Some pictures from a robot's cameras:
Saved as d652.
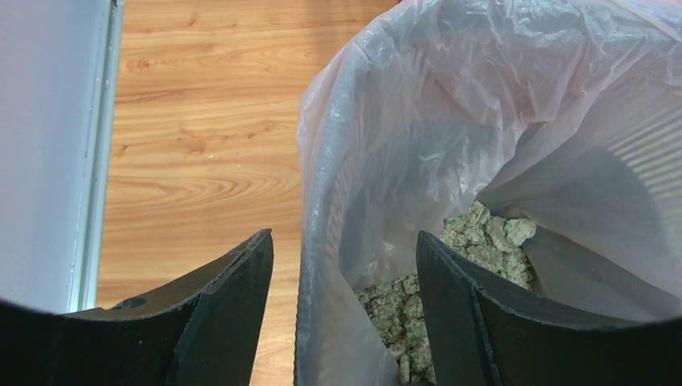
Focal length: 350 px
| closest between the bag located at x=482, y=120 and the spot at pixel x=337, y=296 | spot at pixel x=337, y=296 |
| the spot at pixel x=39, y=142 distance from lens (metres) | 0.386 |
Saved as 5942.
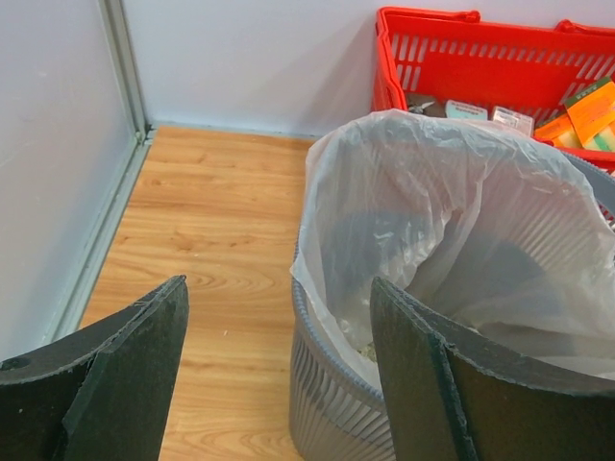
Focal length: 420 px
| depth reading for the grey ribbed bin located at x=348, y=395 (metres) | 0.237 |
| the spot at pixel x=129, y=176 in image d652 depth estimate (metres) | 0.417 |
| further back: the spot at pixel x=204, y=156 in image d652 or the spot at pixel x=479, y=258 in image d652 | spot at pixel x=204, y=156 in image d652 |
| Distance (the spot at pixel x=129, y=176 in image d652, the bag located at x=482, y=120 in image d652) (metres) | 0.405 |
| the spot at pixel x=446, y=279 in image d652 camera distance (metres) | 0.104 |
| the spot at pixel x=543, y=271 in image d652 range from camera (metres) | 0.333 |
